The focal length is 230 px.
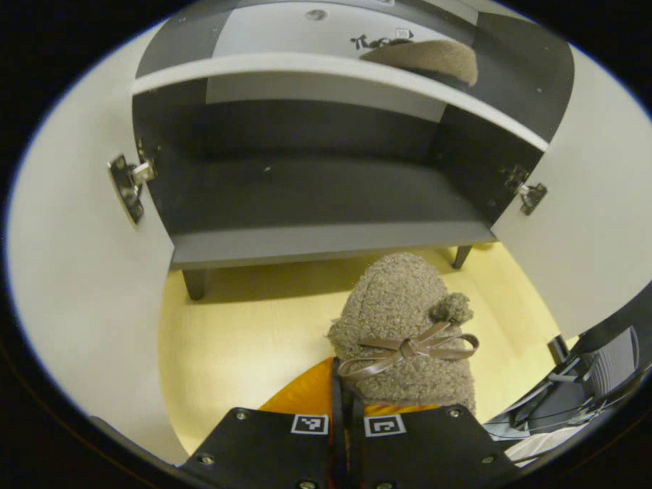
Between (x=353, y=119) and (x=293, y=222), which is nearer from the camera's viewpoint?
(x=293, y=222)

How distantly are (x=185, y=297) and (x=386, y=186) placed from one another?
0.459 m

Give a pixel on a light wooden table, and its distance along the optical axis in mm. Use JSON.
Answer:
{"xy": [227, 345], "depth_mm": 287}

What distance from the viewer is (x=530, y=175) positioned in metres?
0.246

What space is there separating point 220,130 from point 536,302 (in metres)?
0.919

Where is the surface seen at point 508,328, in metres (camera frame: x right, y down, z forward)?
(0.369, 0.194, 0.328)

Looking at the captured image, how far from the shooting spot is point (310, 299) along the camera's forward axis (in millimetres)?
366

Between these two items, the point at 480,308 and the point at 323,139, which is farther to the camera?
the point at 323,139

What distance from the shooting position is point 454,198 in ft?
1.476

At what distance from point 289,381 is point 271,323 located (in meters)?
0.105

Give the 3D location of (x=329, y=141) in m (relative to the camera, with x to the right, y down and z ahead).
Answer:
(0.005, -0.291, 0.519)

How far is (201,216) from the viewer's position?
320mm

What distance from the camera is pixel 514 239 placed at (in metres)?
0.307

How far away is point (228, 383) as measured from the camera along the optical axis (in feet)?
0.799

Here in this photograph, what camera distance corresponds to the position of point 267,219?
1.117 feet

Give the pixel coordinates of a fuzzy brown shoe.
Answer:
(402, 327)

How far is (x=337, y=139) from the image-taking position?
1.697ft

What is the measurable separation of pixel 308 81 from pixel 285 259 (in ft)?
1.493
